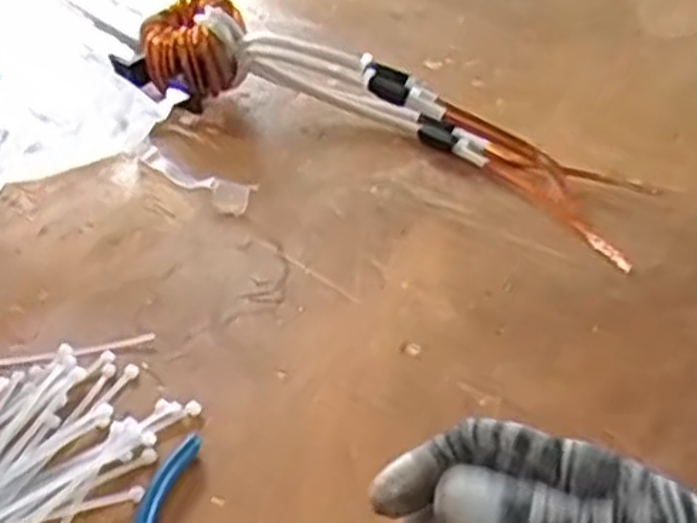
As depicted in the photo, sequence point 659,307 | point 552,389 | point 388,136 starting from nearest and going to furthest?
point 552,389 < point 659,307 < point 388,136

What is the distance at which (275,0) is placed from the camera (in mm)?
1005

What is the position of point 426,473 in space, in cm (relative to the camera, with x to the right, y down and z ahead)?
(2.8, 7.7, 33.2)

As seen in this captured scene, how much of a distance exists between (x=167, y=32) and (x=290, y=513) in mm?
451

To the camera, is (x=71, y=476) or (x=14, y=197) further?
(x=14, y=197)

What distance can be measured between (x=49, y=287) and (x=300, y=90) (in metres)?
0.287

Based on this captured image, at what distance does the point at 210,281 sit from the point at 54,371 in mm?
125

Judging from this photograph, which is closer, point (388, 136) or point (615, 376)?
point (615, 376)

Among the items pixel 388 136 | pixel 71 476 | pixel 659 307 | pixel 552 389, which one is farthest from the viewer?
pixel 388 136

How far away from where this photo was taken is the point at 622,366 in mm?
544

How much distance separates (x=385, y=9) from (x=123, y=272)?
495mm

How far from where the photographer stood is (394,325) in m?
0.562

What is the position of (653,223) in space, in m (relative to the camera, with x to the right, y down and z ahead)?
(0.209, -0.026, 0.660)

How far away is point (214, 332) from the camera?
1.793 ft

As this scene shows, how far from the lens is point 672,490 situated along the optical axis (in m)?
0.308

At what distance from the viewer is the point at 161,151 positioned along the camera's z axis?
2.304 ft

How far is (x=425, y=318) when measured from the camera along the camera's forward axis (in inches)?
22.34

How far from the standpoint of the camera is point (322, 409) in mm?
502

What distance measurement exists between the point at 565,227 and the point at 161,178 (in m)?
0.291

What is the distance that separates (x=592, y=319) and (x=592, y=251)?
0.231ft

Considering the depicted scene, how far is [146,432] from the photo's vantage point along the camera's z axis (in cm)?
46.5

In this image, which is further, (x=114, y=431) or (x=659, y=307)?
(x=659, y=307)

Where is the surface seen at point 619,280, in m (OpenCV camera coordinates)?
(0.174, 0.013, 0.613)
